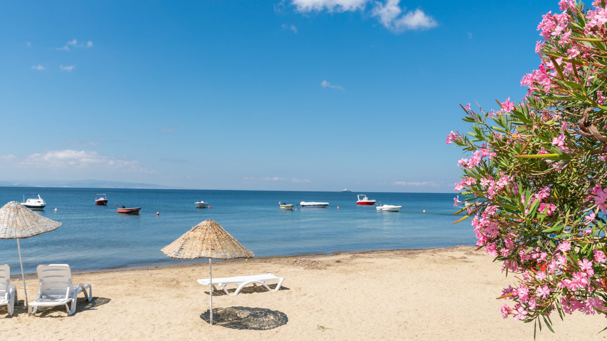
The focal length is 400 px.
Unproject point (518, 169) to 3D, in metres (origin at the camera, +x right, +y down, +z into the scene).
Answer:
(1.40, -0.01, 2.70)

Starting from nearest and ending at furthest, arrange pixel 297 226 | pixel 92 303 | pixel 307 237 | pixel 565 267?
pixel 565 267, pixel 92 303, pixel 307 237, pixel 297 226

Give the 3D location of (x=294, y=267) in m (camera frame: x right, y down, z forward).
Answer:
(-0.36, 3.77, 15.72)

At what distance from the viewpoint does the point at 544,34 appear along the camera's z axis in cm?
288

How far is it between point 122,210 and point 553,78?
54.8 meters

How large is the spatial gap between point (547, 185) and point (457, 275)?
12154 millimetres

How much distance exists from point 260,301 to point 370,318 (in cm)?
279

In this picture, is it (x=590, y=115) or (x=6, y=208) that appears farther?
(x=6, y=208)

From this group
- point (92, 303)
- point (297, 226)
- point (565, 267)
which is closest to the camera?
point (565, 267)

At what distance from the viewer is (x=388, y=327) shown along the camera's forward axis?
818 cm

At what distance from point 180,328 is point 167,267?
9.25 meters

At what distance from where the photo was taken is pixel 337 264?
16463mm

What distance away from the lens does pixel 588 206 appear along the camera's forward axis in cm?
253

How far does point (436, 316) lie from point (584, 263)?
7.16 meters

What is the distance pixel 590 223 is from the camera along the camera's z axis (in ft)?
8.19

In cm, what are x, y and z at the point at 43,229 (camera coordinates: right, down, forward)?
(-563, 128, 844)

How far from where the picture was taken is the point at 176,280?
1298 cm

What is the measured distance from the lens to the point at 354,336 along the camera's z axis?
7.65m

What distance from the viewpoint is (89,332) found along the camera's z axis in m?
7.41

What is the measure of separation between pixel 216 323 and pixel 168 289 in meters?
3.89

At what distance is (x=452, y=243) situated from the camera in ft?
89.2

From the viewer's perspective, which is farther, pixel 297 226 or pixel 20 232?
pixel 297 226
